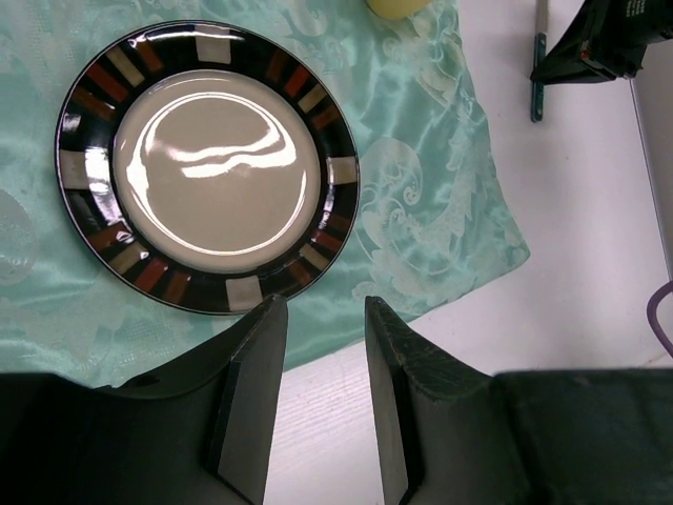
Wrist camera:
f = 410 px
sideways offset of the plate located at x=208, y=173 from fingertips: 95 mm to the left.
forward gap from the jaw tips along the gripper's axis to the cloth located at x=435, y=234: 198 mm.
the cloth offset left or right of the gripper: 104 mm to the right.
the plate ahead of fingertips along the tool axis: 172 mm.
